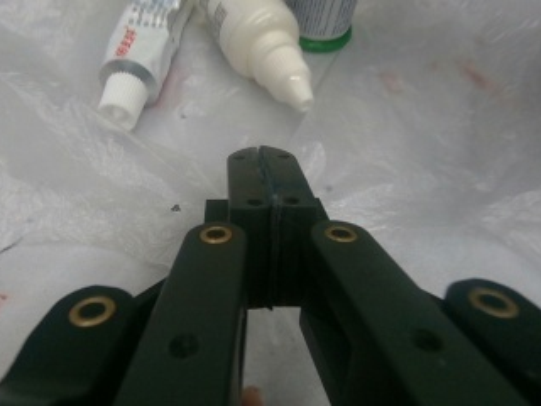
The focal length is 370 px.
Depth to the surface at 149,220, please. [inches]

Approximately 4.4 inches.

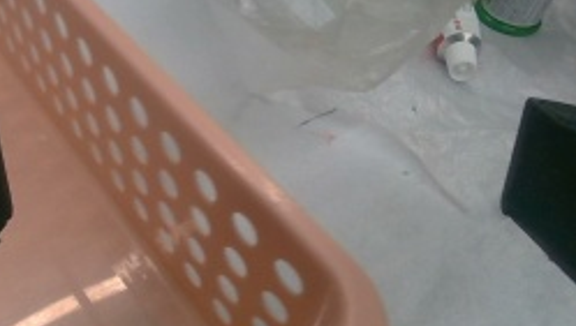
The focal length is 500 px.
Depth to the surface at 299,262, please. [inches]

Approximately 4.2 inches.

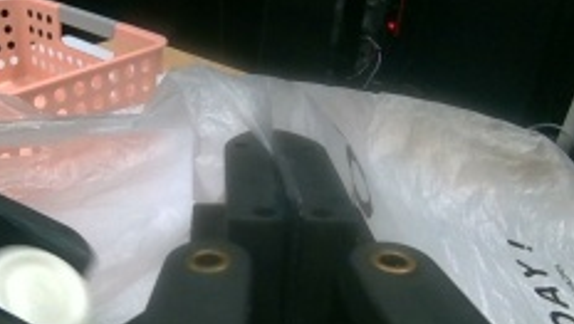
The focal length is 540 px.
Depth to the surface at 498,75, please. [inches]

Approximately 70.0 inches.

